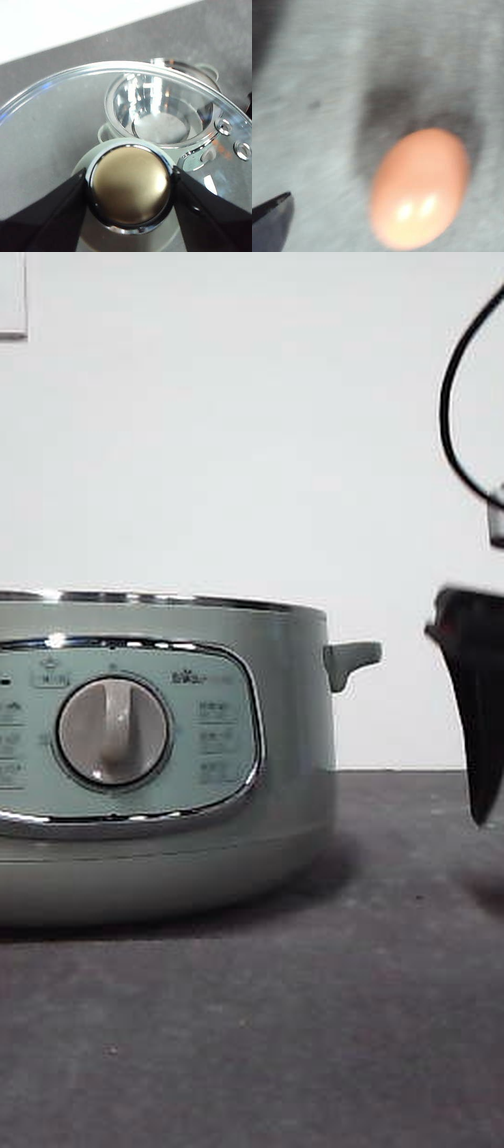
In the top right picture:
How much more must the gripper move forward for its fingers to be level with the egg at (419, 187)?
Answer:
1.5 cm
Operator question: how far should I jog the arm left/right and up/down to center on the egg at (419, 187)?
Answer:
Right 0.5 cm; up 0.4 cm
